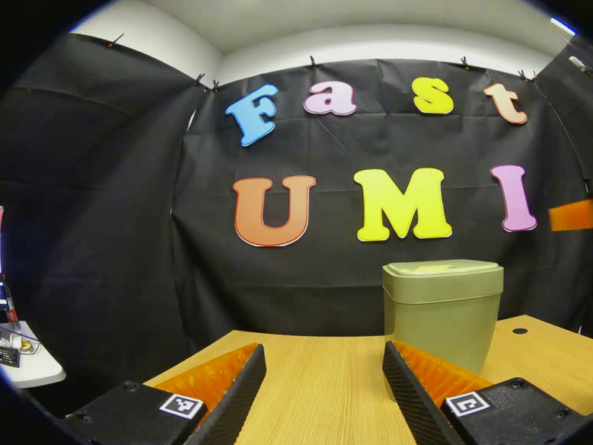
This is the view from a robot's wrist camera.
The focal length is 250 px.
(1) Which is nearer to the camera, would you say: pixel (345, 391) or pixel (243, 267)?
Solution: The closer one is pixel (345, 391).
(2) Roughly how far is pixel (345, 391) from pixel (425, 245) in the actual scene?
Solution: Looks like 58.3 cm.
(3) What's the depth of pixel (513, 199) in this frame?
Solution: Depth: 61.2 cm.
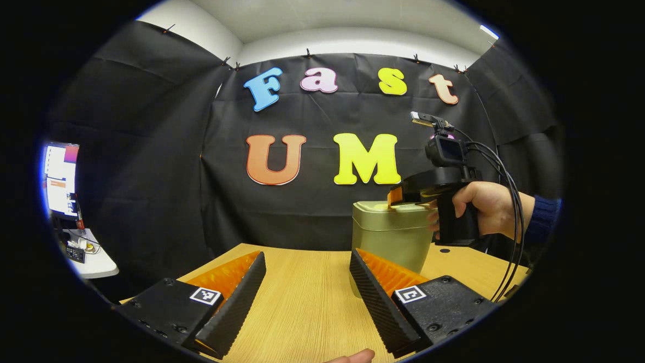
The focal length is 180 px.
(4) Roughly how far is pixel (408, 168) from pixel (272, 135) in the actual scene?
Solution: Looks like 70.8 cm.
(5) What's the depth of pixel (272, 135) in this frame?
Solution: Depth: 83.9 cm.
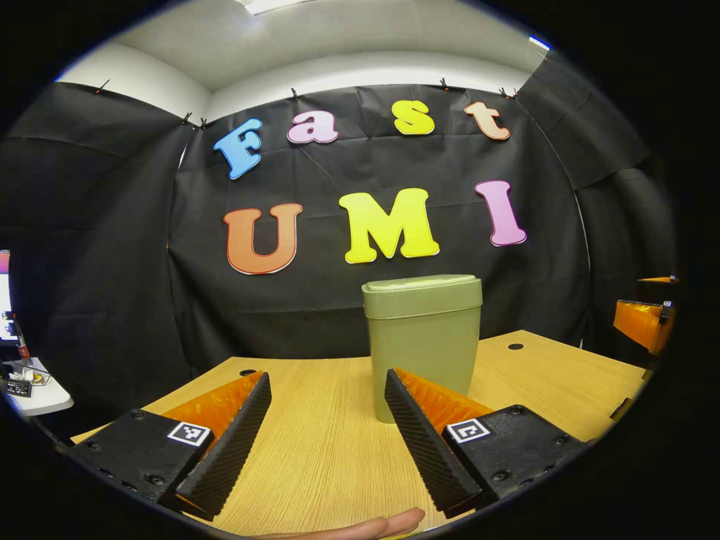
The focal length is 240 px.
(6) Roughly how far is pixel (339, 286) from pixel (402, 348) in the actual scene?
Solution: Looks like 49.5 cm.
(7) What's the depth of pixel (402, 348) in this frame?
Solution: Depth: 32.5 cm.
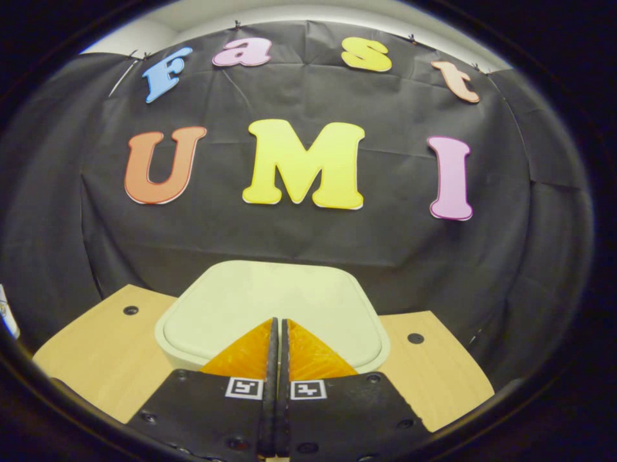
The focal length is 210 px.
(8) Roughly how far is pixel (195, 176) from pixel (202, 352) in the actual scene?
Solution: Looks like 59.3 cm.
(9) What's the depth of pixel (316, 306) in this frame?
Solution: Depth: 19.9 cm.
